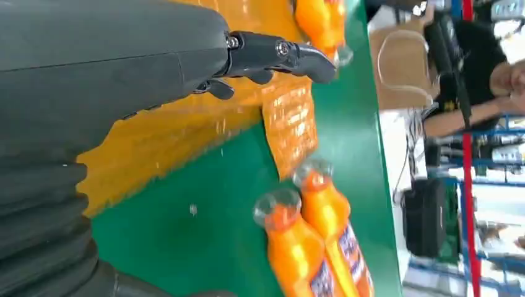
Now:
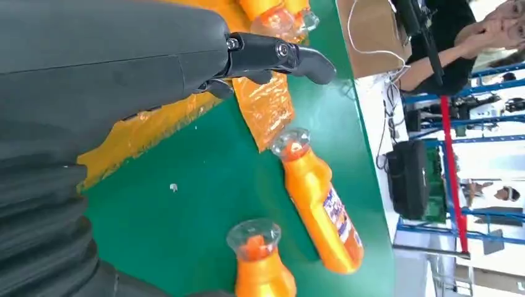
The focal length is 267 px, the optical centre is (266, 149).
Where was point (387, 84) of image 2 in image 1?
[412, 119]
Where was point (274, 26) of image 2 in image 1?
hidden
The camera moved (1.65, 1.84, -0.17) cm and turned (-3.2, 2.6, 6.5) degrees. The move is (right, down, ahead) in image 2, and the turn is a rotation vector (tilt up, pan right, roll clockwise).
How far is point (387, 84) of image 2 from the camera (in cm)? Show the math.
Same point in image 1: (412, 119)
Lens distortion: small
Without the rotation = (412, 119) rotated by (3.2, -2.6, -6.5) degrees = (393, 89)
Parallax in x = 393 - 387 = 6 px, too small to triangulate
Depth by eye ≈ 93.1 cm
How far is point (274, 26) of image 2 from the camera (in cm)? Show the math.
Same point in image 1: hidden, so can't triangulate
Depth by eye ≈ 35.7 cm
